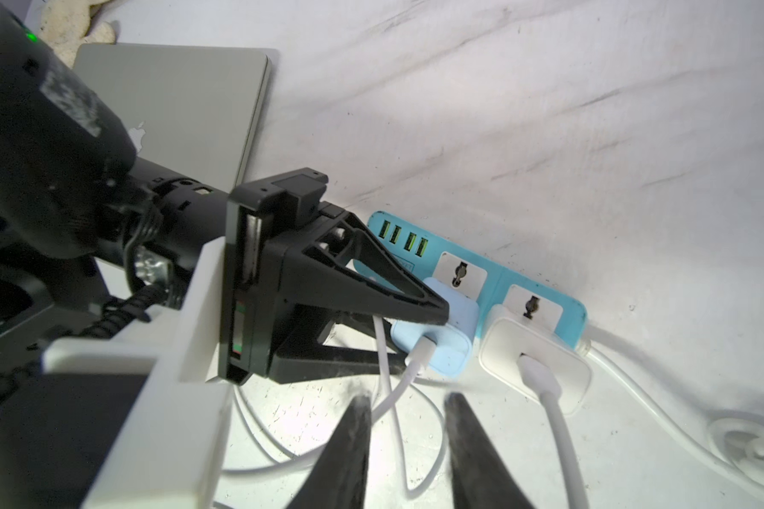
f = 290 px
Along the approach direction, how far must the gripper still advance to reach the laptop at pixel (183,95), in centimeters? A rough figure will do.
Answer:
29
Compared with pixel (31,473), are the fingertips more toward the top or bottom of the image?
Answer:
top
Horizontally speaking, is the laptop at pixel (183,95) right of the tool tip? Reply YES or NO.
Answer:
NO
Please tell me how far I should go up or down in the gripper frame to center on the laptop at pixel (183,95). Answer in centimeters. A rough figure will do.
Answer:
up: 9
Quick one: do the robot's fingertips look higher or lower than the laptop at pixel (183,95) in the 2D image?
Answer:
lower
